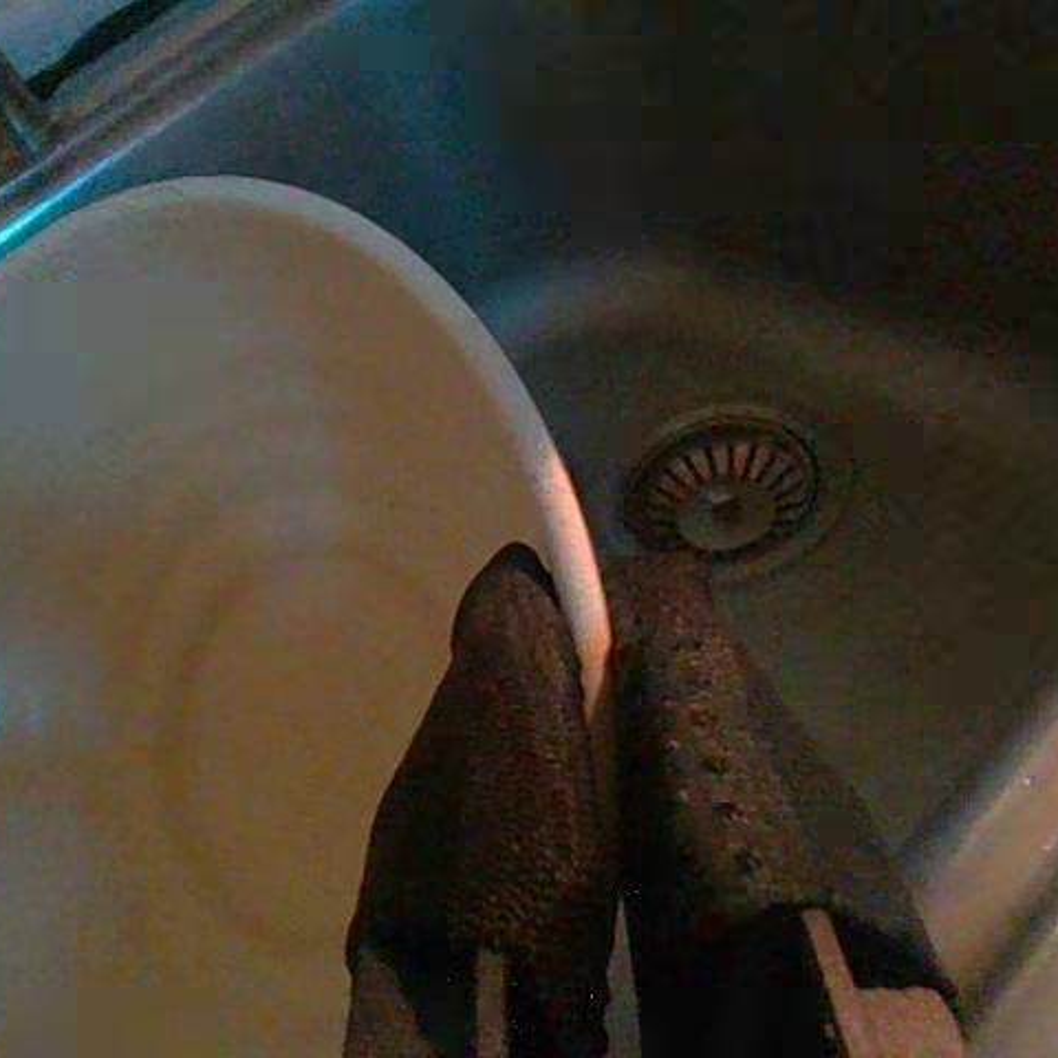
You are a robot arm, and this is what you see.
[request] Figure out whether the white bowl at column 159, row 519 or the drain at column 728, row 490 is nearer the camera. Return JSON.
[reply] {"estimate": "white bowl"}
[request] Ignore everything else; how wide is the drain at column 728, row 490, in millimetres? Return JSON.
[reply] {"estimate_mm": 79}
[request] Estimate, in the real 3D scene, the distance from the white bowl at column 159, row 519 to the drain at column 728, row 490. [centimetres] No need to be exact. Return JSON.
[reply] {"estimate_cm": 27}
